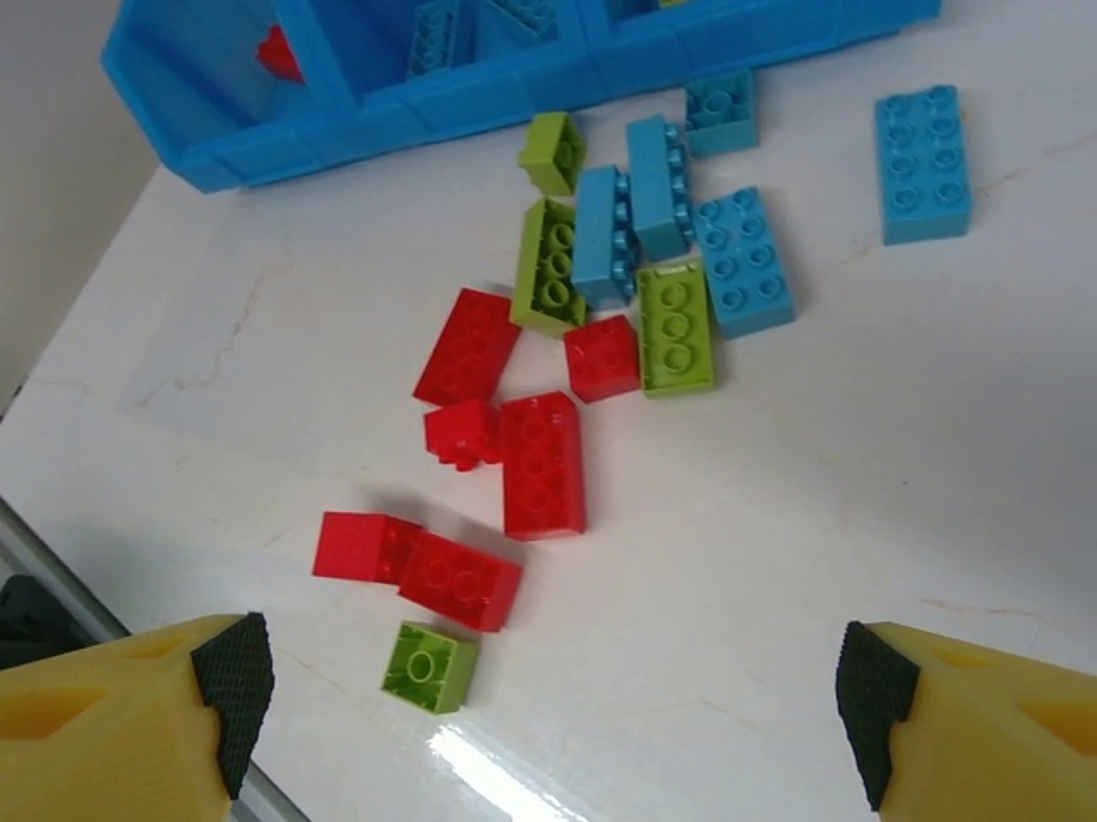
[request] If pixels are streamed from the bottom row upward, does the light blue lego at (919, 127) arrive before the red lego at (542, 449)?
[reply] no
[request] If the image were wrongly displayed as its mirror image, which way would one look from the light blue lego at (919, 127) to find the red lego at (542, 449), right or left?
[reply] right
[request] Suppose the red lego at (542, 449) is centered in the frame; which way should the camera turn to center the light blue lego at (919, 127) instead, left or right?
[reply] right
